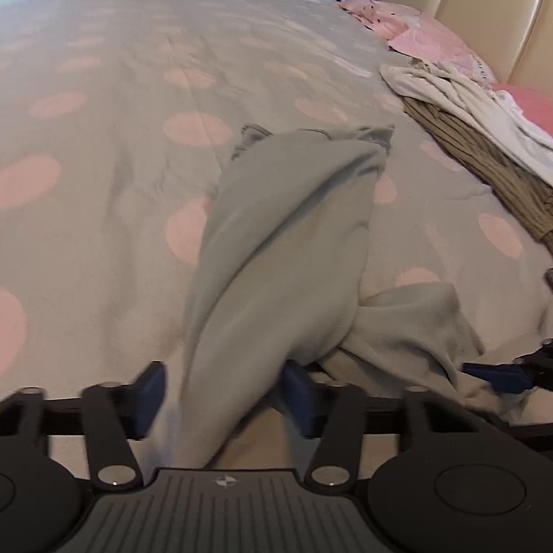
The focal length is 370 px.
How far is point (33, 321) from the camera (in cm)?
20.7
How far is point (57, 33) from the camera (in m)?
0.582
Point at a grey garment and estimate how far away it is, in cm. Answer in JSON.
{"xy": [286, 237], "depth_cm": 20.8}
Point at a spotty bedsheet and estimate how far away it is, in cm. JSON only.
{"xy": [40, 252], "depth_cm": 23.7}
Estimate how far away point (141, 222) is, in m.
0.265
